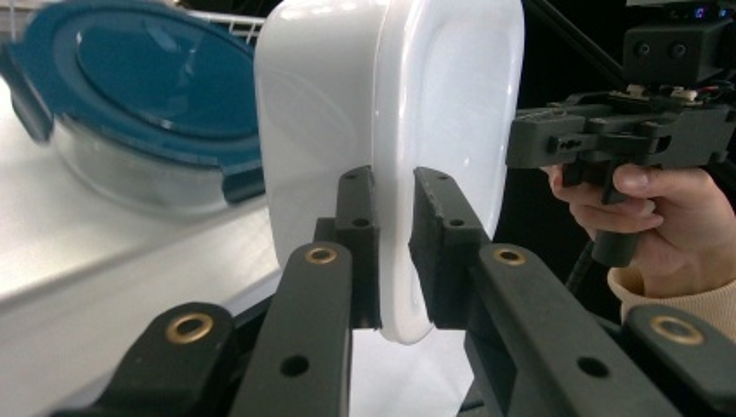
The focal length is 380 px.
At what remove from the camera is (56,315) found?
13.00 inches

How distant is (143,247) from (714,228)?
492 mm

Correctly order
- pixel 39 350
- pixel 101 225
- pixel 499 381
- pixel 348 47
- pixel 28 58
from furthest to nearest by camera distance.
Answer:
pixel 101 225
pixel 39 350
pixel 28 58
pixel 348 47
pixel 499 381

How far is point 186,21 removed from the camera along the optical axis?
26.7cm

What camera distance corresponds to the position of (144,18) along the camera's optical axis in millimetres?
246

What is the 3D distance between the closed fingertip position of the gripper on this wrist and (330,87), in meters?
0.048

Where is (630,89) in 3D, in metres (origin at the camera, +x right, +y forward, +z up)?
(0.167, 0.237, 0.076)

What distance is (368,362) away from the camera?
48.4 cm

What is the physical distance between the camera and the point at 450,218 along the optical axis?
8.3cm

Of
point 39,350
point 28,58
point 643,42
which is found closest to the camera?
point 28,58

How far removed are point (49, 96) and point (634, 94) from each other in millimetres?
320

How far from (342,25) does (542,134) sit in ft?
0.389

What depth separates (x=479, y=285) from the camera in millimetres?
72

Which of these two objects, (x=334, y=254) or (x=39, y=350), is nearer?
(x=334, y=254)

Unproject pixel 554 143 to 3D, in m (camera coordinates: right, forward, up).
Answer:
(0.093, 0.187, 0.033)

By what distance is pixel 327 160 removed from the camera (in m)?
0.134

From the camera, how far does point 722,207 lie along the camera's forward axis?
0.225m

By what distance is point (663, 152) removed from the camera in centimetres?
18.2

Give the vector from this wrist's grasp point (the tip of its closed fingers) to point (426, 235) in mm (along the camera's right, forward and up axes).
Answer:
(4, -20, -5)

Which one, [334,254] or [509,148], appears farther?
[509,148]

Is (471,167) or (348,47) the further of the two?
(471,167)

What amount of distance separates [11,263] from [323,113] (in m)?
0.379

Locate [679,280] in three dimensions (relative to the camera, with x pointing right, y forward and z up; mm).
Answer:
(219, 262, -50)

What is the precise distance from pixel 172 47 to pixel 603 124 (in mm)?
262

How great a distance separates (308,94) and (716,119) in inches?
8.20

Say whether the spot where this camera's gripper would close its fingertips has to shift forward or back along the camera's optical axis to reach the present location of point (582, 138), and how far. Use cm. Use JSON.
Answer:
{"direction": "forward", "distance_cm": 7.7}

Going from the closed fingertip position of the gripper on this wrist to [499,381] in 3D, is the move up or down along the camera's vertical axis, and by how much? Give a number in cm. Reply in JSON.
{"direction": "down", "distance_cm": 3.0}
